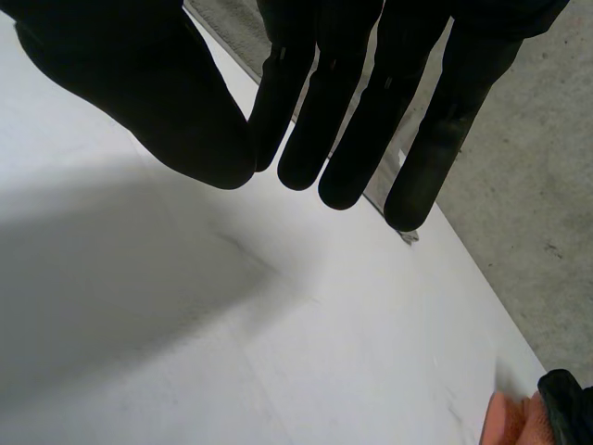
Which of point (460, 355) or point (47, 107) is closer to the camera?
point (47, 107)

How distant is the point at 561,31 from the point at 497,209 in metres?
0.264

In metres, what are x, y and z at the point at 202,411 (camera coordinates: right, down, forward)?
(-0.035, 0.075, 0.141)

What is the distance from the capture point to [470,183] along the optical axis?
0.602 metres

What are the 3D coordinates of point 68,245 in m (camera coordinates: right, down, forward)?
(-0.085, 0.010, 0.137)

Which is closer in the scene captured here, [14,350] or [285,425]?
[14,350]

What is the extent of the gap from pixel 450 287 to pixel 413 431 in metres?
0.242

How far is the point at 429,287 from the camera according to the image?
383mm

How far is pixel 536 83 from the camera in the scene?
53.5cm

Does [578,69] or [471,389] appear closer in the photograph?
[471,389]

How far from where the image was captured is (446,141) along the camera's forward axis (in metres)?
0.120

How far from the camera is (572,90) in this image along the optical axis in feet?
1.690

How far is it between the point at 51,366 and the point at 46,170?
0.077 m

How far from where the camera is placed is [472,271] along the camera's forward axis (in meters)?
0.572

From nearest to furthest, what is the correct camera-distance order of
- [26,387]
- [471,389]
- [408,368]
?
[26,387]
[408,368]
[471,389]

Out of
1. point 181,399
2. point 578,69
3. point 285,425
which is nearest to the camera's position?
point 181,399

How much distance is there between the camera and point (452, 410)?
0.281 meters

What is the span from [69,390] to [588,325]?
0.685m

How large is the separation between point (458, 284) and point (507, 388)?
12.8 cm

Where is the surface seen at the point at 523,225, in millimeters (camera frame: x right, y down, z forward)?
(363, 10, 572)

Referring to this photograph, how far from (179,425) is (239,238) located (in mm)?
99

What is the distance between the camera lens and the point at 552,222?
21.71 inches

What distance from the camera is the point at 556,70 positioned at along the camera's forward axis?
52.0 cm
